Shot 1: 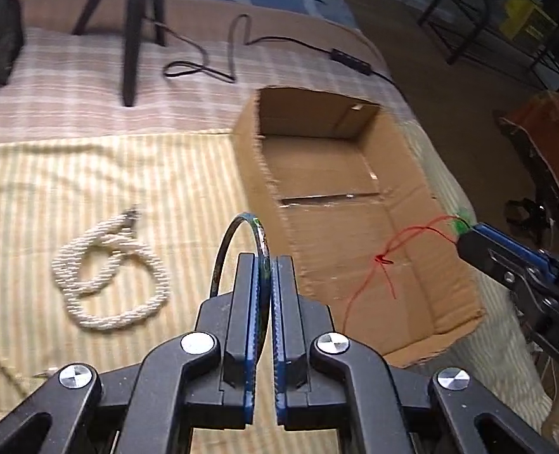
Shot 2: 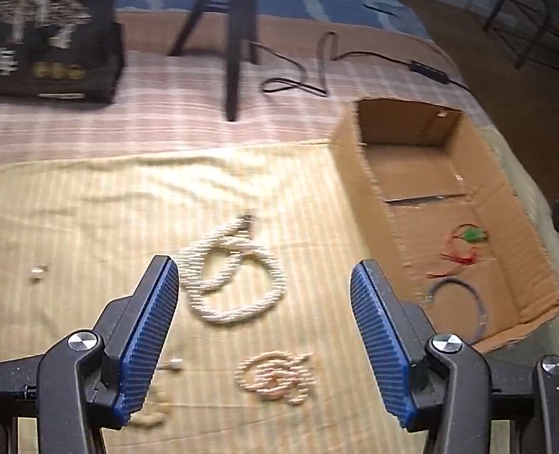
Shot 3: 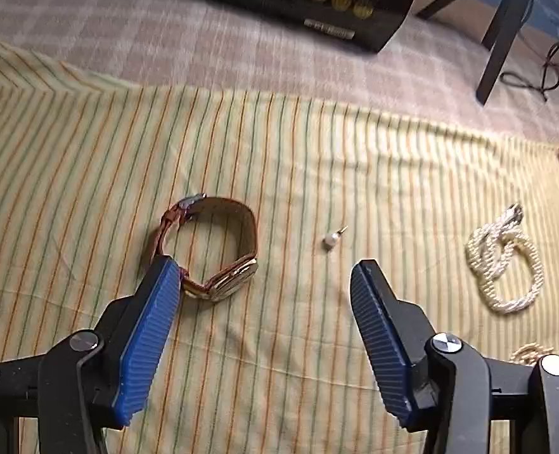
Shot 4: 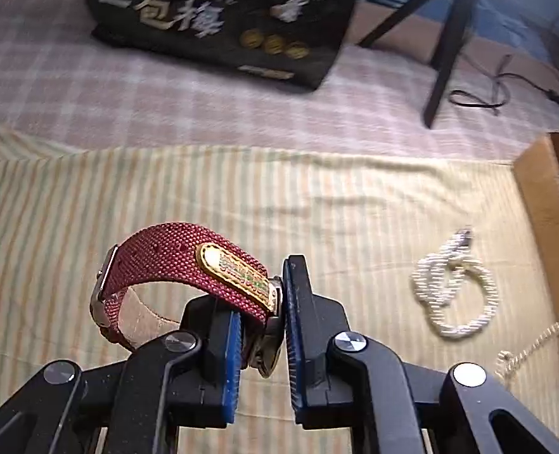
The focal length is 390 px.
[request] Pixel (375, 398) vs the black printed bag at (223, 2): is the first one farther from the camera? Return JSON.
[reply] {"result": false}
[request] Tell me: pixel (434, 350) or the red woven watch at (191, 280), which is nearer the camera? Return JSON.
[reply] {"result": "red woven watch at (191, 280)"}
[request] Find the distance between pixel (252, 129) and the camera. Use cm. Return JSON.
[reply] {"result_cm": 31}
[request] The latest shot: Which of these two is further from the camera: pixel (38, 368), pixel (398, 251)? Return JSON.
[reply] {"result": "pixel (398, 251)"}
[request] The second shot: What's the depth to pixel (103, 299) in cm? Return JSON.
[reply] {"result_cm": 27}
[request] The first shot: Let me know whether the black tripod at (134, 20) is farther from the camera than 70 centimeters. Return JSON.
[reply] {"result": false}
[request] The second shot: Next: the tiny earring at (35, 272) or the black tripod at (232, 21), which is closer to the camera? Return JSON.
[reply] {"result": "tiny earring"}
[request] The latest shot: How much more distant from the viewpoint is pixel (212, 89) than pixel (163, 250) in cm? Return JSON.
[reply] {"result_cm": 23}
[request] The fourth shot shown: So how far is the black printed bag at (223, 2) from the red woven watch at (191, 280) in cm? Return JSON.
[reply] {"result_cm": 27}
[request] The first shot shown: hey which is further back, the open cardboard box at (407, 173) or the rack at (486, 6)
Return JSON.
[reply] {"result": "rack"}
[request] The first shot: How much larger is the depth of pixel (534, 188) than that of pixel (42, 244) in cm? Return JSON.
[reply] {"result_cm": 116}
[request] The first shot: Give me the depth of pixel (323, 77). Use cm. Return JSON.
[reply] {"result_cm": 50}
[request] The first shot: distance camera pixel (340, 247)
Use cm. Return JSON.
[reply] {"result_cm": 36}
